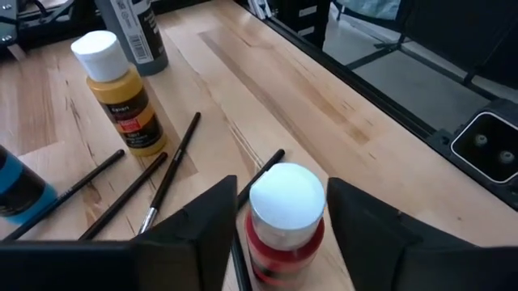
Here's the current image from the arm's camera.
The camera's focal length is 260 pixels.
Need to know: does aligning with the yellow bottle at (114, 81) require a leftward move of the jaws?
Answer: yes
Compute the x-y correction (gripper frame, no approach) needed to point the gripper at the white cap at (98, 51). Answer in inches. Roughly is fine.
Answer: left: 4 in, up: 2 in
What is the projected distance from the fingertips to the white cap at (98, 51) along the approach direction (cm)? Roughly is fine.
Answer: 8 cm
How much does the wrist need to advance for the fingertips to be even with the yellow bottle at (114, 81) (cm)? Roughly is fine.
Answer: 9 cm
